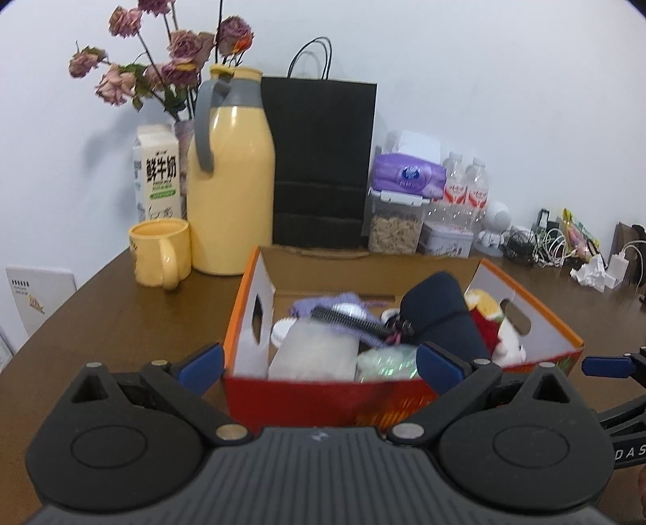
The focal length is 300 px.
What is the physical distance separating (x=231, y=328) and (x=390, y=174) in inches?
16.71

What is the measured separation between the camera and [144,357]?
0.856 feet

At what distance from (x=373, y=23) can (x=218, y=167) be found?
0.496 m

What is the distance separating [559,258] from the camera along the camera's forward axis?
64.5cm

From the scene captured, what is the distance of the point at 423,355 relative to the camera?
12.7cm

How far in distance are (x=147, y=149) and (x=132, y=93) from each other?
11.0cm

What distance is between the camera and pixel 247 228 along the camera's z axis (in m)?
0.430

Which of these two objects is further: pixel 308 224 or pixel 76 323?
pixel 308 224

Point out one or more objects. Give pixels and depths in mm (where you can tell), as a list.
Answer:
- milk carton (156, 173): 446 mm
- snack jar (396, 225): 557 mm
- open orange-red cardboard box (323, 397): 177 mm
- yellow mug (160, 253): 349 mm
- folded navy umbrella (440, 315): 259 mm
- purple pouch (327, 305)

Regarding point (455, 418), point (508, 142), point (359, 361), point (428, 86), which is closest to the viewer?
point (455, 418)

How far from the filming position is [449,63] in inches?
21.08

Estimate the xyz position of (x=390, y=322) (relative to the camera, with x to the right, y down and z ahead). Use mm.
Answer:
(65, 49, 275)

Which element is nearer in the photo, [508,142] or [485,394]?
[485,394]

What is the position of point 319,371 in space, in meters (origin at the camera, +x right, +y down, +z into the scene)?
(-0.001, 0.075, 0.215)

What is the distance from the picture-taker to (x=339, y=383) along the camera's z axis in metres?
0.172

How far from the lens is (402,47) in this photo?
1.712ft

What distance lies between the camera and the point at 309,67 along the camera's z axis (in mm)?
537

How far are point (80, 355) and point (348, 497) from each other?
1.101 ft
